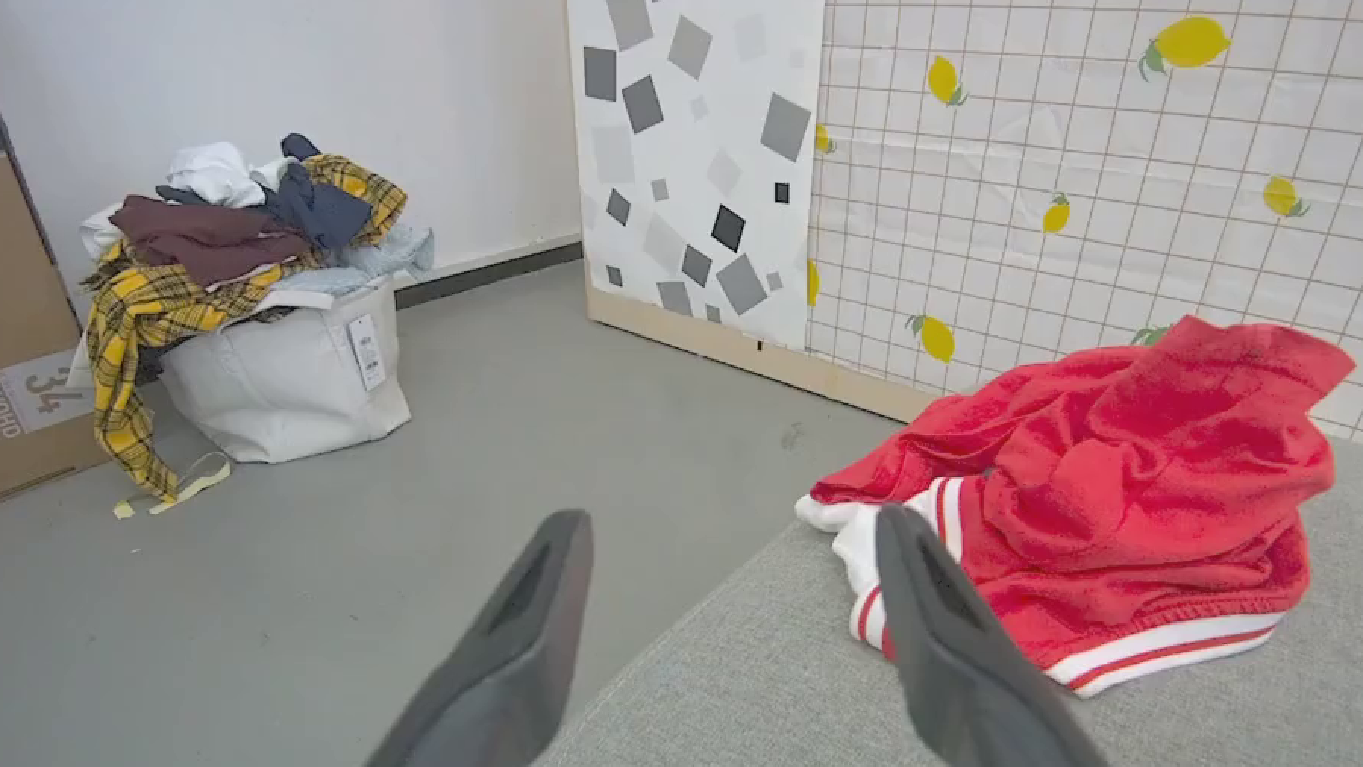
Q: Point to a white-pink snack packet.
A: white-pink snack packet not found
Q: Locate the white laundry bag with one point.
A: [269, 353]
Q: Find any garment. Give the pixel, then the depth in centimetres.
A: [1099, 493], 28.3 centimeters
